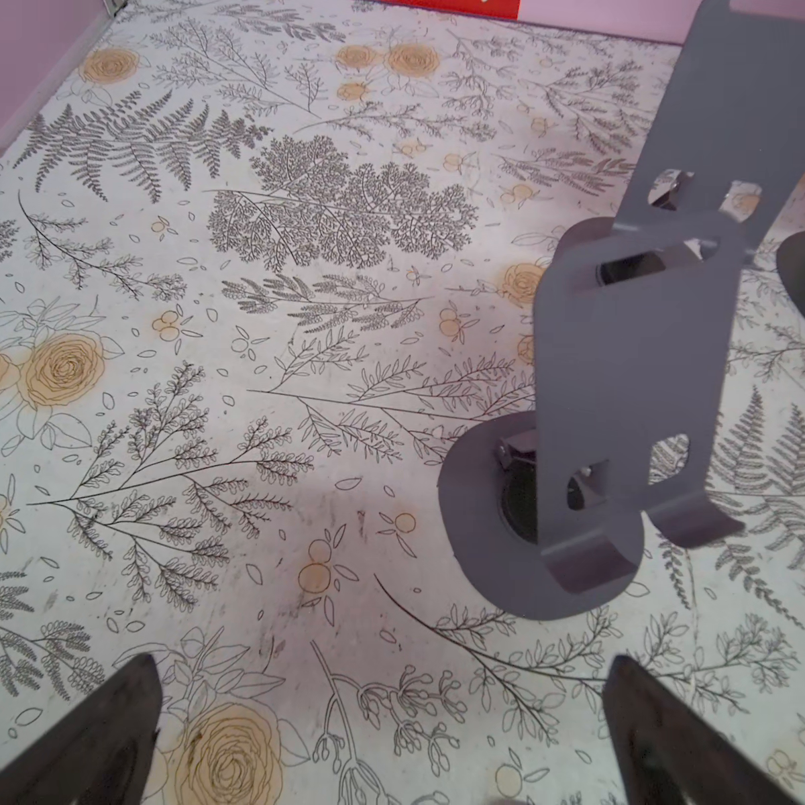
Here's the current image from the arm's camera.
Query: I need to center on the grey sheet-metal stand at (547,490). Shift left or right?
Result: right
Query: In the approach direction, what's the distance between the fingertips and the grey sheet-metal stand at (547,490)? Round it.
Result: approx. 4 centimetres
